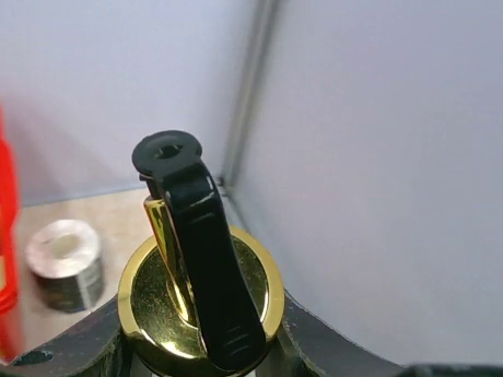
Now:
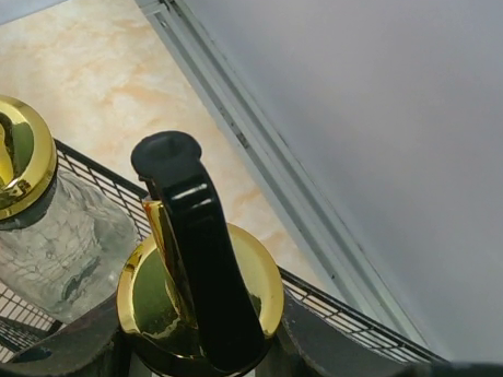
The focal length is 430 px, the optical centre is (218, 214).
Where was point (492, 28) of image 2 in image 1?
[396, 258]
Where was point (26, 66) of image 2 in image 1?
[135, 219]
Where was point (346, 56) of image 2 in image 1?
[332, 253]
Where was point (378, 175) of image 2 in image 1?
[346, 327]
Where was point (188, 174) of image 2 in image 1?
moved
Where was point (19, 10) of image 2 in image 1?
[135, 184]
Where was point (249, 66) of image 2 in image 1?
[274, 245]
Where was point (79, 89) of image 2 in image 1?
hidden
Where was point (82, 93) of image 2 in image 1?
hidden
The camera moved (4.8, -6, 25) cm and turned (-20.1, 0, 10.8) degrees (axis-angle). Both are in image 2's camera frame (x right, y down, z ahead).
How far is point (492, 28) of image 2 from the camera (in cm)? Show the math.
In image 1: (396, 258)
Lens distortion: small
Corrected for the turn = (396, 258) rotated by (20.1, 0, -10.8) degrees = (394, 69)
Disparity in x = 394 − 492 = -98 px
Pixels from centre = 394 − 218 = 176 px
Depth = (focal length × move right − pixels from centre × move ahead) ÷ disparity = (430 × 4.8 − 176 × 25) ÷ (-98) = (2064 − 4400) ÷ (-98) = -2336 ÷ (-98) = 23.8 cm
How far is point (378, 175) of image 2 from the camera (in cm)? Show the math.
In image 1: (346, 327)
Lens distortion: small
Corrected for the turn = (346, 327) rotated by (20.1, 0, -10.8) degrees = (348, 149)
Disparity in x = 348 − 378 = -30 px
Pixels from centre = 348 − 218 = 130 px
Depth = (focal length × move right − pixels from centre × move ahead) ÷ disparity = (430 × 4.8 − 130 × 25) ÷ (-30) = (2064 − 3250) ÷ (-30) = -1186 ÷ (-30) = 39.5 cm
